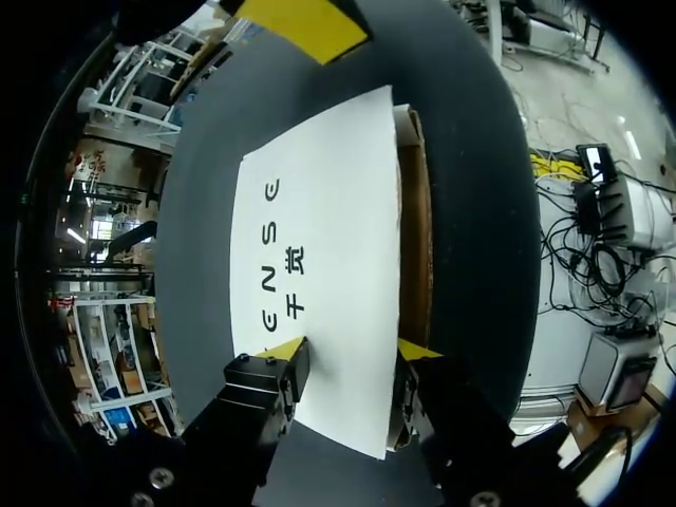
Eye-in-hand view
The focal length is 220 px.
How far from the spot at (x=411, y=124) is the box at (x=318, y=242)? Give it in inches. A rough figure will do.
I get 3 in.
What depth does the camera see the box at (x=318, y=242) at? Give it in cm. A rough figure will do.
That's 11 cm.
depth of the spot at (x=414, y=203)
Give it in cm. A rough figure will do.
It's about 12 cm away.
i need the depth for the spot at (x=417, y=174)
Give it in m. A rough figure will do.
The camera is 0.12 m from the spot at (x=417, y=174).
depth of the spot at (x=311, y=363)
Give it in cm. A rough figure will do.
12 cm from the camera.
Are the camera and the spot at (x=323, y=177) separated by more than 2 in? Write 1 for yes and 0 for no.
1
